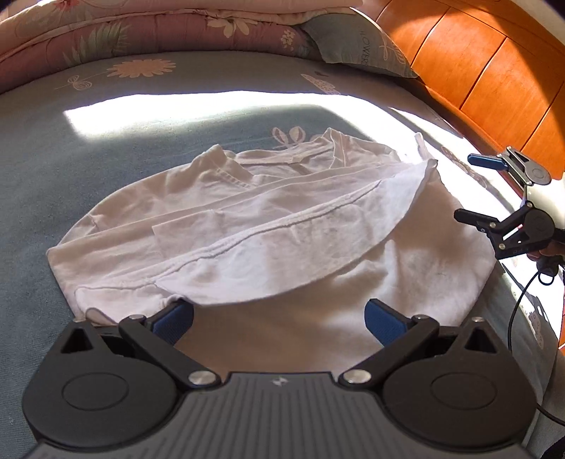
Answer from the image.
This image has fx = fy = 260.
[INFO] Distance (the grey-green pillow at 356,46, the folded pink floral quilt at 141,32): 59.7 cm.
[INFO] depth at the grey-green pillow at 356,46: 60.9 cm.
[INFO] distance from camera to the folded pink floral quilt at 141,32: 41.1 cm.
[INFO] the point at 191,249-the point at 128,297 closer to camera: The point at 128,297.
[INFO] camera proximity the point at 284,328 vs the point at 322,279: The point at 284,328.
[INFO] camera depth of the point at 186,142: 27.3 cm.
